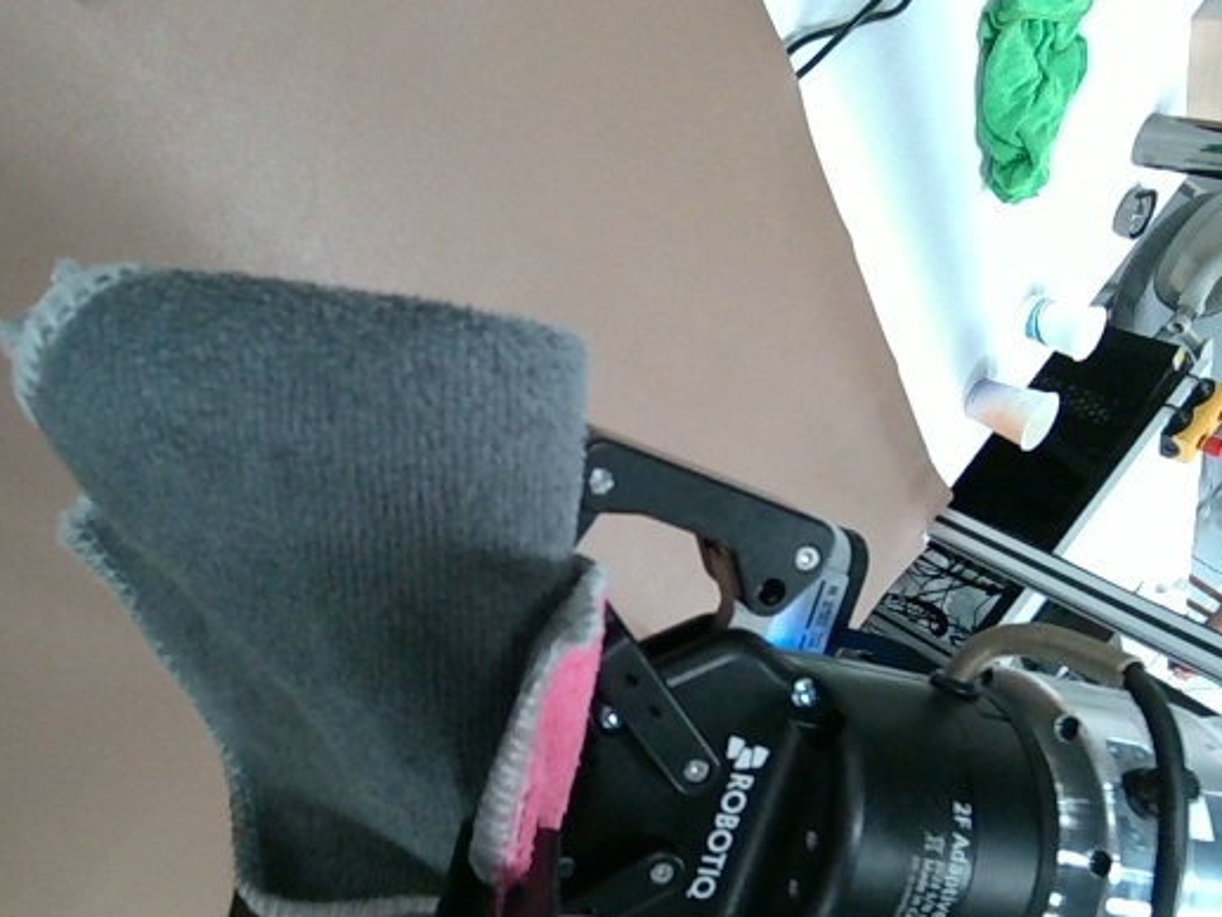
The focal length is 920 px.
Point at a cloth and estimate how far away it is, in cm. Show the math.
Position in the image: (334, 582)
Endpoints: (244, 277), (526, 857)
Span in pixels = √((526 − 244)² + (857 − 277)²) = 645 px
True span ≈ 10.3 cm
Distance = focal length × true span / span in pixels = 920 × 10.3 / 645 = 14.7 cm
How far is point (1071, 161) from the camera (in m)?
1.07
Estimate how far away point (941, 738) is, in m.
0.21
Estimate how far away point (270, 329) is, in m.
0.14
